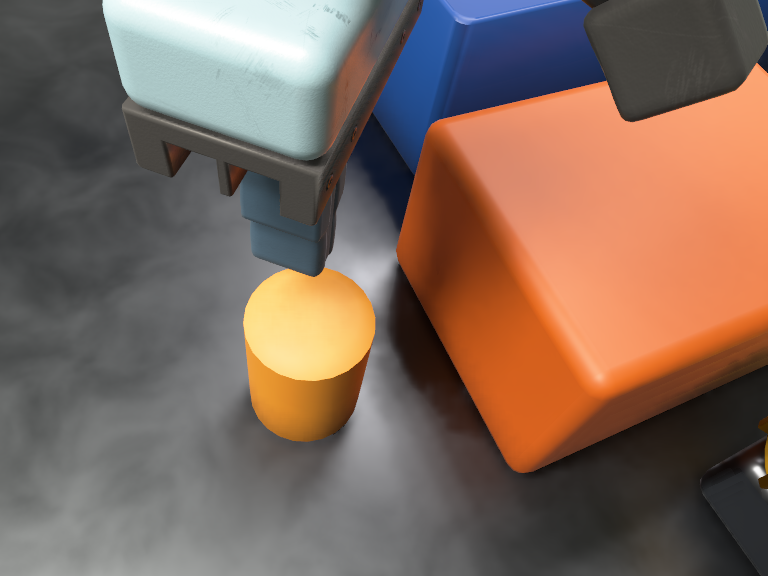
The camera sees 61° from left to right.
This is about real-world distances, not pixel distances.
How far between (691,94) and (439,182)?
0.207 m

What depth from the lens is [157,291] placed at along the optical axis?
384 mm

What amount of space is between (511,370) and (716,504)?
0.144 meters

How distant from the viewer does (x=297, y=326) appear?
0.288 meters

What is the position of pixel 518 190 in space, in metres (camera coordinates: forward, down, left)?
(0.302, -0.045, -0.062)

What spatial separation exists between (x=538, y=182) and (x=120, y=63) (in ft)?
0.699

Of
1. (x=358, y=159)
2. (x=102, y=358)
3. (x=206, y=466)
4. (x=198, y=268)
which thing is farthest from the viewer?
(x=358, y=159)

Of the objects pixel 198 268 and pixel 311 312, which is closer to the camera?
pixel 311 312

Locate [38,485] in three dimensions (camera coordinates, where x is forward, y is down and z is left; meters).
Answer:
(0.319, 0.097, 0.169)

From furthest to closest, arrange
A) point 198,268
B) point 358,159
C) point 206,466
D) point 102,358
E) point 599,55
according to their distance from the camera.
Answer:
point 358,159 → point 198,268 → point 102,358 → point 206,466 → point 599,55

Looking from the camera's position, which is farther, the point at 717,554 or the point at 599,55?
the point at 717,554

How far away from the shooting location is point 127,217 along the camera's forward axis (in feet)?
1.343

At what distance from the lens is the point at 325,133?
0.138 m

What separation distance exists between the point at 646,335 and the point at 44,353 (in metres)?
0.306

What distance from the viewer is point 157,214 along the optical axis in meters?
0.413

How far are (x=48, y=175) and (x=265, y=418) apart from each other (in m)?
0.222

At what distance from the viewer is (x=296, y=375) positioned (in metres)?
0.281

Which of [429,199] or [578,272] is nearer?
[578,272]

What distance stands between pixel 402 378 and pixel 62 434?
7.16 inches

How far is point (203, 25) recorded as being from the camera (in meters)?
0.124

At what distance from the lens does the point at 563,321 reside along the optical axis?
0.882 feet

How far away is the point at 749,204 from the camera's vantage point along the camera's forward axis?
0.318 meters

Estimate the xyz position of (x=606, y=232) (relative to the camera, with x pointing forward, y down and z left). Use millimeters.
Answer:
(296, -25, -101)
